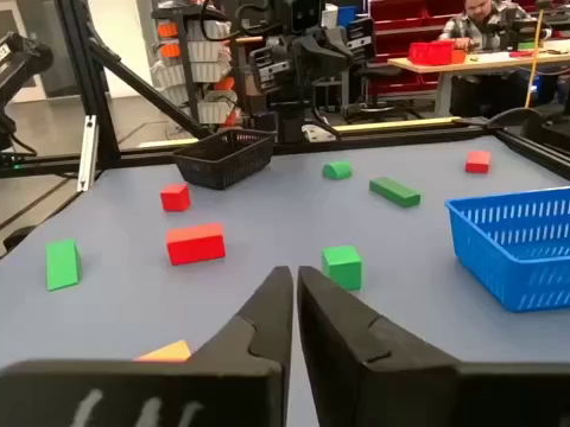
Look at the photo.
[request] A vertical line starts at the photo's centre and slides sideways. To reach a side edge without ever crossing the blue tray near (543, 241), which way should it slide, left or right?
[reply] left
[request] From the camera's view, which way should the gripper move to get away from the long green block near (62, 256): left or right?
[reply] right
